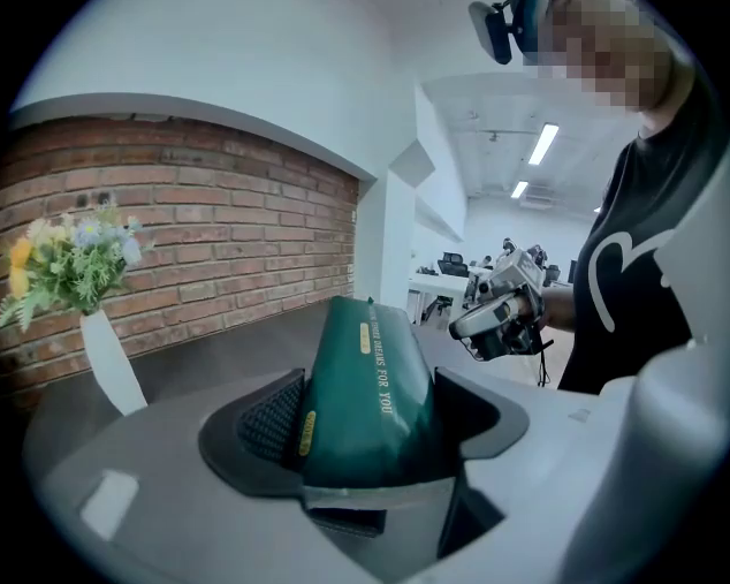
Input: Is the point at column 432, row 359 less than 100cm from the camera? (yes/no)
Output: yes
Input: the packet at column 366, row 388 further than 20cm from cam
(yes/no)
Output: no
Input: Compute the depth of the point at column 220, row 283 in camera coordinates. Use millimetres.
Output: 468mm
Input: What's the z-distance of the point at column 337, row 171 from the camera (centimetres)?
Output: 76.7cm
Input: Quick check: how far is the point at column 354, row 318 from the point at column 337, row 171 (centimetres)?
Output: 91.3cm
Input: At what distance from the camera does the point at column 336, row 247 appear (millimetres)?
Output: 883mm
